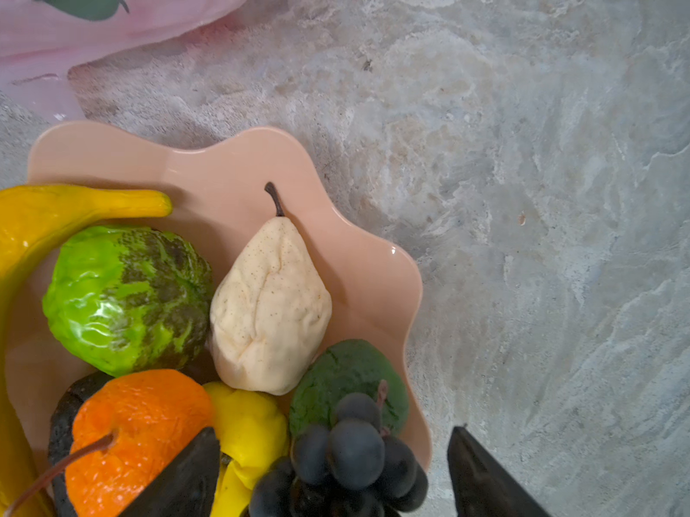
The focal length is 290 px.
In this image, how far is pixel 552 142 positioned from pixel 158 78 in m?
0.325

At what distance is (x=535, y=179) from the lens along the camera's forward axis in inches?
10.62

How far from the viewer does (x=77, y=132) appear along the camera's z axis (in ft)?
0.458

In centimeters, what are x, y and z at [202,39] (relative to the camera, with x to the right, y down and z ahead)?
(-10.4, -14.7, 21.4)

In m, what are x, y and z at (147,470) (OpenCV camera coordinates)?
(-0.073, 0.073, 0.099)

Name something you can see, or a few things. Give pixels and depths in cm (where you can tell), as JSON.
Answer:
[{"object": "grapes", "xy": [352, 451]}, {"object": "fruits", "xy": [128, 300], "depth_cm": 12.2}, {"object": "bowl", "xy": [219, 179], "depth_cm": 16.5}]

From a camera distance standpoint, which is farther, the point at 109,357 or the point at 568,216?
the point at 568,216

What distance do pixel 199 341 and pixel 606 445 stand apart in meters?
0.354

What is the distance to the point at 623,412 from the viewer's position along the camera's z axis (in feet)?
0.892

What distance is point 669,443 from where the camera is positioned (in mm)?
281

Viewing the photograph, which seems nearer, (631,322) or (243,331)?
(243,331)

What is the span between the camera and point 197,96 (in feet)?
0.689

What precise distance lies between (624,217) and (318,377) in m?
0.325

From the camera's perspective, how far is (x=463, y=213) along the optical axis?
25.0 cm

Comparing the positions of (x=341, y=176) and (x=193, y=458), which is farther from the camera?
(x=341, y=176)

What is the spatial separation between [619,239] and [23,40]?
444mm

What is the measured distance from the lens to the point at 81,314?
11.7 centimetres

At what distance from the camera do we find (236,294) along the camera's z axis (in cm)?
14.1
